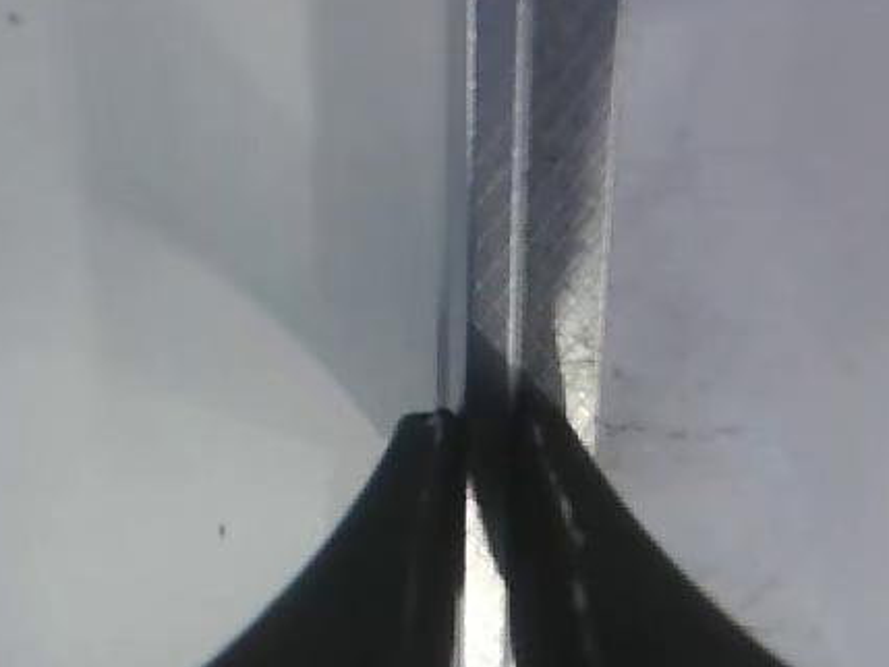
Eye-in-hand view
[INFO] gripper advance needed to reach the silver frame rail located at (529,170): 0.3 in
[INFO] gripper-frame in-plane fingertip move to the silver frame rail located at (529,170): right 0.2 in; up 1.6 in
